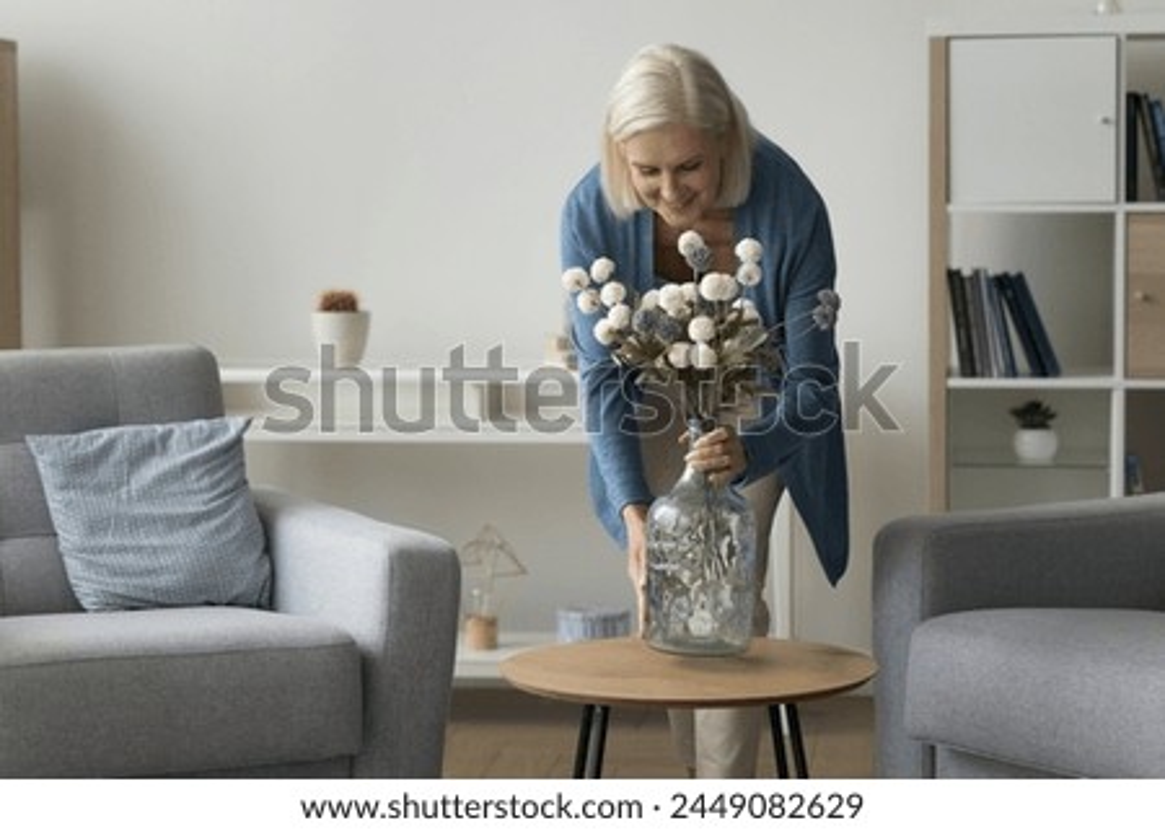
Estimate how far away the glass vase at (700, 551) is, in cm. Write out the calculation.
Edges: (697, 470), (694, 655)
Physical size ≈ 24.6 cm
Size in the image = sqrt((697 - 694)^2 + (655 - 470)^2) = 185 px
Focal length ≈ 2320 px
Depth = focal length * physical size / size in the image = 2320 * 24.6 / 185 = 308.5 cm
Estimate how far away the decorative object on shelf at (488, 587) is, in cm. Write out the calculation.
Edges: (489, 523), (494, 651)
Physical size ≈ 29.4 cm
Size in the image = sqrt((494 - 489)^2 + (651 - 523)^2) = 128 px
Depth = focal length * physical size / size in the image = 2320 * 29.4 / 128 = 532.9 cm
